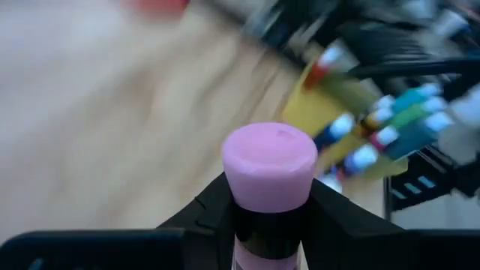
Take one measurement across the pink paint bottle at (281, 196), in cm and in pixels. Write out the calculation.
True span ≈ 2.4 cm
Opposite edges: (233, 196), (308, 196)
Span in pixels = 308 - 233 = 75 px
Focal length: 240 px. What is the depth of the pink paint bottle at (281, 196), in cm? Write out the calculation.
Depth = focal length × true span / span in pixels = 240 × 2.4 / 75 = 7.7 cm
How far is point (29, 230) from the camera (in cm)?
21.8
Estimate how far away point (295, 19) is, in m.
0.53
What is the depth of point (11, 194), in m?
0.23
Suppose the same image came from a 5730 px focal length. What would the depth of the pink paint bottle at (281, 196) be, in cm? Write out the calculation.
Depth = focal length × true span / span in pixels = 5730 × 2.4 / 75 = 183.4 cm
